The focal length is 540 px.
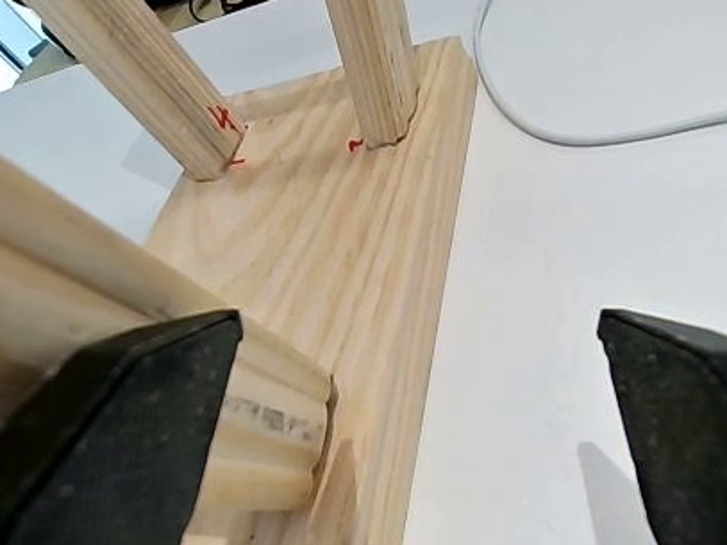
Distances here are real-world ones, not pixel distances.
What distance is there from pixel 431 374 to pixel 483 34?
19.7 centimetres

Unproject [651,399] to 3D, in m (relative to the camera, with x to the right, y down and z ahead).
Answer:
(0.045, 0.020, 0.080)

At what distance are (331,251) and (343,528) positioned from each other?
0.324ft

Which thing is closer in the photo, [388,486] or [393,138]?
[388,486]

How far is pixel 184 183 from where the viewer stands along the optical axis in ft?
0.939

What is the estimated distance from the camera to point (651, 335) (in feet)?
0.261

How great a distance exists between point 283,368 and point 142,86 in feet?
0.544

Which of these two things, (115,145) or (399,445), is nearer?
(399,445)

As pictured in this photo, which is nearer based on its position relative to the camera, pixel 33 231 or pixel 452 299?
pixel 33 231

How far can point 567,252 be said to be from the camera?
7.21 inches

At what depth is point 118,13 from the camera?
229mm

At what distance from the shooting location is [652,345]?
79 millimetres

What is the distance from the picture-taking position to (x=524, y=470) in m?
0.146

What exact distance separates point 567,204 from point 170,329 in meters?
0.156

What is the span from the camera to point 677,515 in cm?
7.2

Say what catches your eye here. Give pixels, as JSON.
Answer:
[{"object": "white cable", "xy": [692, 124]}]

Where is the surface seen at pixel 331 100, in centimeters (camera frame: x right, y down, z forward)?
(-1.5, -8.2, 26.7)

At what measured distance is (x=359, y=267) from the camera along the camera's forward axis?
0.191 m
